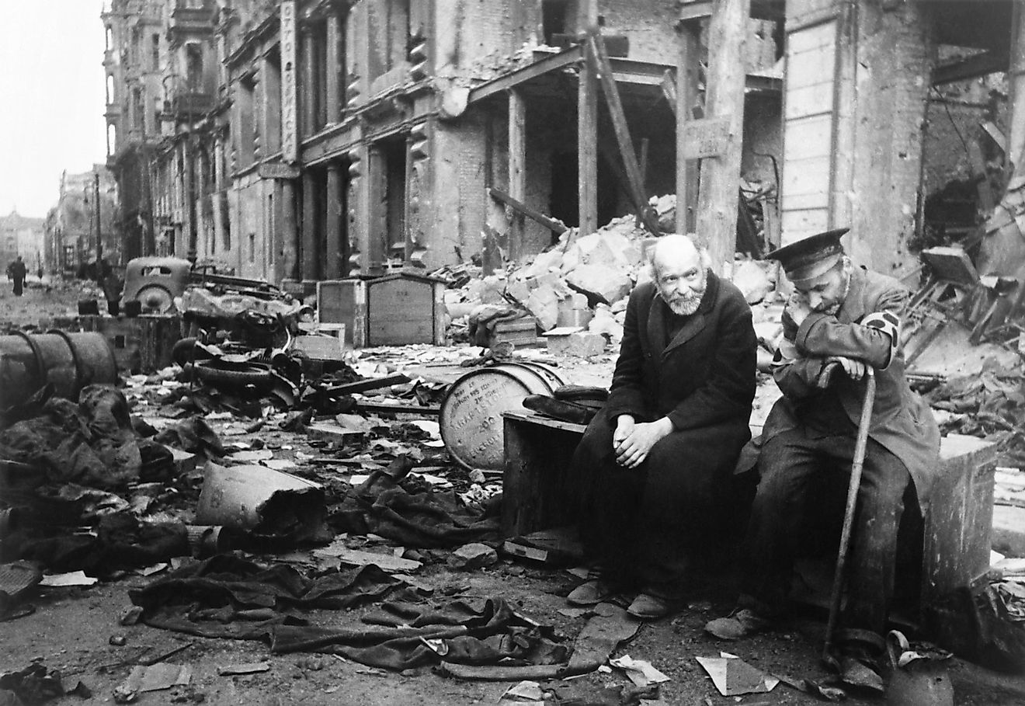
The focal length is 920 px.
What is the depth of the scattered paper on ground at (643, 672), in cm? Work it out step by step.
Endpoints: (609, 662), (670, 680)
True span ~ 25.5 cm
Span in pixels = sqrt((670 - 609)**2 + (680 - 662)**2) = 64 px
Depth = focal length * true span / span in pixels = 920 * 25.5 / 64 = 366.6 cm
